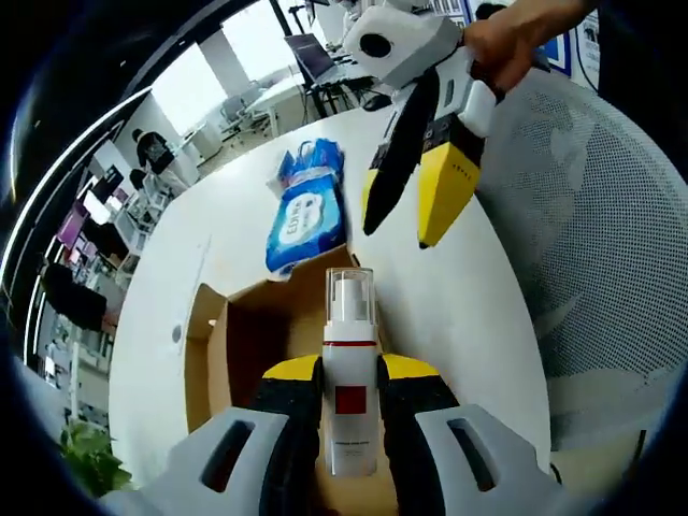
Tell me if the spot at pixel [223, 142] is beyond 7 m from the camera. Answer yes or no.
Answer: No.
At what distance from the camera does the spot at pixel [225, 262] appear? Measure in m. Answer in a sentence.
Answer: The spot at pixel [225, 262] appears at a camera distance of 0.414 m.
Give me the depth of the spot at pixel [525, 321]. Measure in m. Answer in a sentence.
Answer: The range from the camera to the spot at pixel [525, 321] is 0.195 m.
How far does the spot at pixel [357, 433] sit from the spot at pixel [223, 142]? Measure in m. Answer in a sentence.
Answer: The segment joining the spot at pixel [223, 142] and the spot at pixel [357, 433] has a length of 5.231 m.
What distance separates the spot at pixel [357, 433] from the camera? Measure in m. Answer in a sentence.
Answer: Seen from the camera, the spot at pixel [357, 433] lies at a depth of 0.087 m.
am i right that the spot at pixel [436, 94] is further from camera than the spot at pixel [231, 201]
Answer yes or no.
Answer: No.
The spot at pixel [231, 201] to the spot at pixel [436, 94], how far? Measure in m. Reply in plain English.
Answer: Straight-line distance, the spot at pixel [231, 201] to the spot at pixel [436, 94]: 0.585 m.
